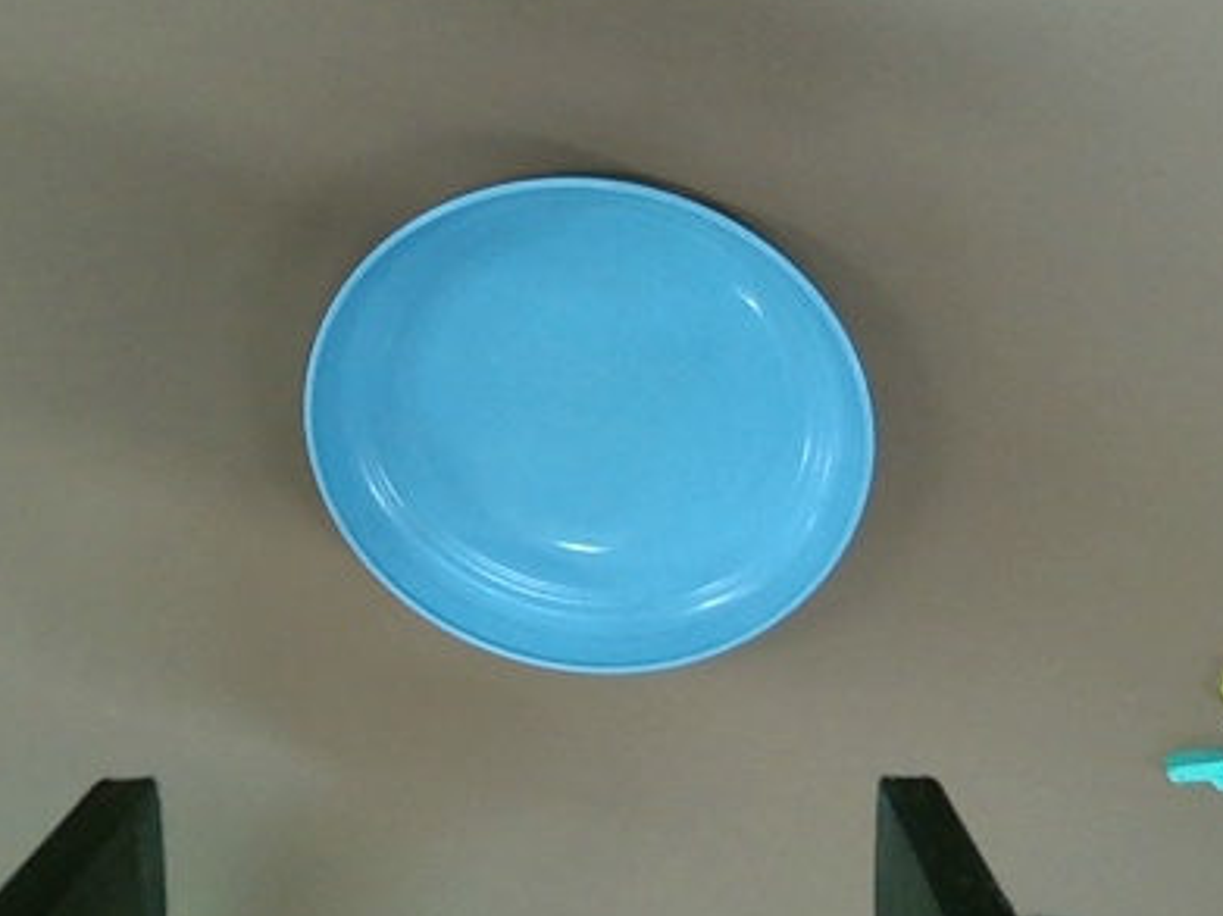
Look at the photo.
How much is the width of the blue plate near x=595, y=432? 196 millimetres
